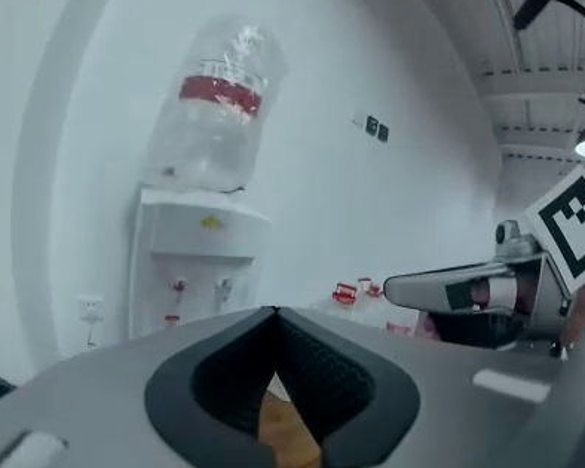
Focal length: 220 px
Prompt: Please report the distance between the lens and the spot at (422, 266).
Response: 1.972 metres

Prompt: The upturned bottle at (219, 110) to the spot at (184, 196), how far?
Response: 0.200 metres

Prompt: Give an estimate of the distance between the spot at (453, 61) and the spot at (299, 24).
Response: 2.162 metres

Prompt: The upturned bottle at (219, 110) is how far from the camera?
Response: 0.418 metres

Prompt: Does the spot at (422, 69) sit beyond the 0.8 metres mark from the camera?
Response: yes

